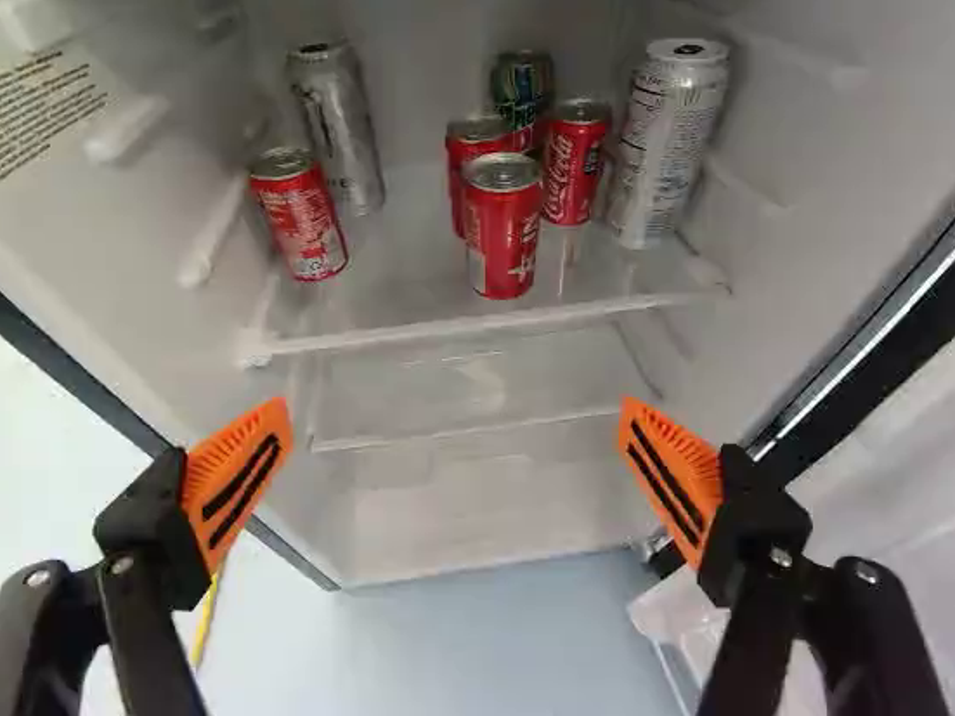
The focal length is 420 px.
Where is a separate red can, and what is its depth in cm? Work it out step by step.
Location: (298, 215)
Endpoints: (274, 150), (327, 278)
Span in pixels = sqrt((327 - 274)^2 + (278 - 150)^2) = 139 px
Actual span ≈ 11.0 cm
Depth = focal length * actual span / span in pixels = 420 * 11.0 / 139 = 33.2 cm
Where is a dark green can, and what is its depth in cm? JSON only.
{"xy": [519, 89], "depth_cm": 41.0}
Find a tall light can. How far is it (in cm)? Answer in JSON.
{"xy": [671, 143], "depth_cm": 30.5}
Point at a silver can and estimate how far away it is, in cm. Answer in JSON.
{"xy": [337, 125], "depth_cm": 37.2}
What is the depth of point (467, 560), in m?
0.544
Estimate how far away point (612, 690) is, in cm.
45.2
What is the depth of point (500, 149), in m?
0.341
